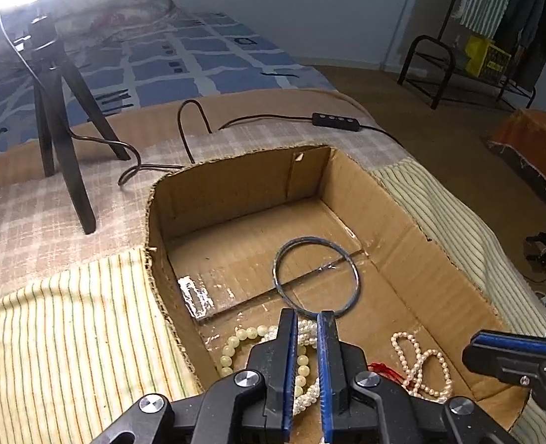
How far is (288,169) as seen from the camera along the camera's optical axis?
26.3cm

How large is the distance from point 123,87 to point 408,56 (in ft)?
5.337

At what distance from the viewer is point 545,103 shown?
5.869ft

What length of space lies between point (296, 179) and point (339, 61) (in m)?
1.734

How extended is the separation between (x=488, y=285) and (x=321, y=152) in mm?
214

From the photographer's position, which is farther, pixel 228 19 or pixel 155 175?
pixel 228 19

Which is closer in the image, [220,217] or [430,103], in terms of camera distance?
[220,217]

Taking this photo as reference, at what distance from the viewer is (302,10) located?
1.353 metres

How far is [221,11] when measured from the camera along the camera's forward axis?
1218 mm

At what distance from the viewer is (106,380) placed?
16.4cm

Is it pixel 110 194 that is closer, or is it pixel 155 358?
pixel 155 358

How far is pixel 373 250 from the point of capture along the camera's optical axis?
250mm

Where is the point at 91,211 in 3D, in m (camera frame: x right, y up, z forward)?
(-0.175, 0.013, 0.257)

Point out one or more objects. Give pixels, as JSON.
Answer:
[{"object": "thick necklace", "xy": [307, 332]}]

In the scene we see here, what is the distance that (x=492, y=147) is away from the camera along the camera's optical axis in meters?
1.250

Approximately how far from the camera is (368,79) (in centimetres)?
159.5

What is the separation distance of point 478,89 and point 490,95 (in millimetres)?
260

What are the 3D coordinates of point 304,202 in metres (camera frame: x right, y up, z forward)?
(0.030, 0.019, 0.290)
